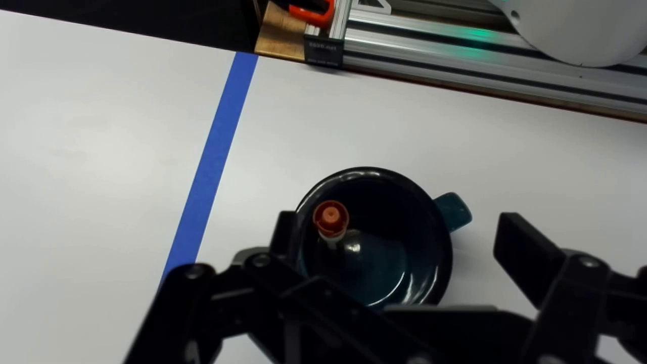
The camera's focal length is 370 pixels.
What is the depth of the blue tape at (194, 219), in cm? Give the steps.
Actual span ≈ 2.4 cm
Edge pixels: (198, 164), (222, 172)
Span in the image = √((222 − 198)² + (172 − 164)²) = 25 px
Distance = focal length × actual span ÷ span in the image = 370 × 2.4 ÷ 25 = 35.5 cm
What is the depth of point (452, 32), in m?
0.34
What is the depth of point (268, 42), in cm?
38.3
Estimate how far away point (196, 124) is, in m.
0.35
